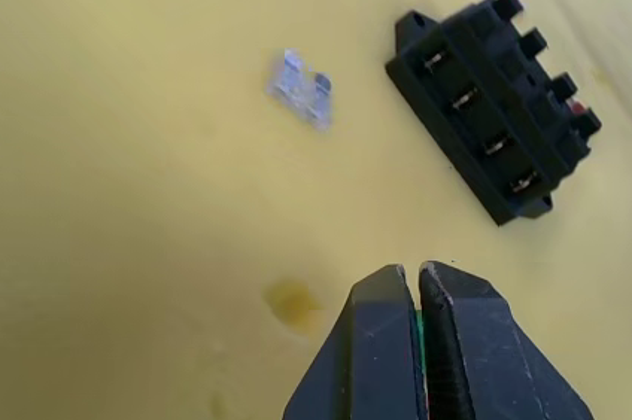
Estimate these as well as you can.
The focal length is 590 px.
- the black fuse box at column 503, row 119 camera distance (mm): 178
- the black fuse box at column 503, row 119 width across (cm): 6
